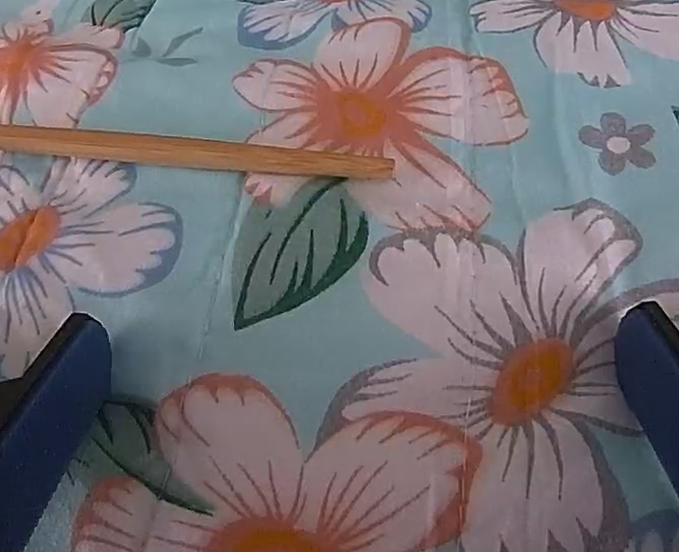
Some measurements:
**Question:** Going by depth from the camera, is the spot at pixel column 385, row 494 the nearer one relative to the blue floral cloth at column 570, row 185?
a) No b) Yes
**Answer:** b

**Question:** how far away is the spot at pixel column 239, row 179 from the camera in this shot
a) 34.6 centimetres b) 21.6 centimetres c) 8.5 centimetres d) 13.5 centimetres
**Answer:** d

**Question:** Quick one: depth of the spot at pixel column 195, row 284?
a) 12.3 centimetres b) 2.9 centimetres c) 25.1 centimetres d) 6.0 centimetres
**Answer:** a

